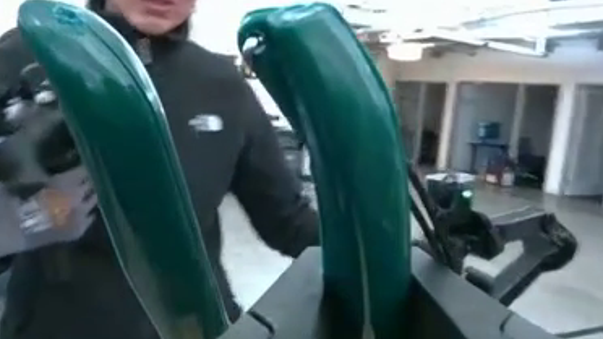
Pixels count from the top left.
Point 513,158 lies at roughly 16.7 ft from the camera.
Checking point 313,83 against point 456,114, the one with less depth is point 313,83.
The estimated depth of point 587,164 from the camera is 16.4 ft.
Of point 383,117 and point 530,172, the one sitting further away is point 530,172.
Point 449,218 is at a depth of 2.4 ft.
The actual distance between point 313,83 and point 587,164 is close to 18.5 ft.
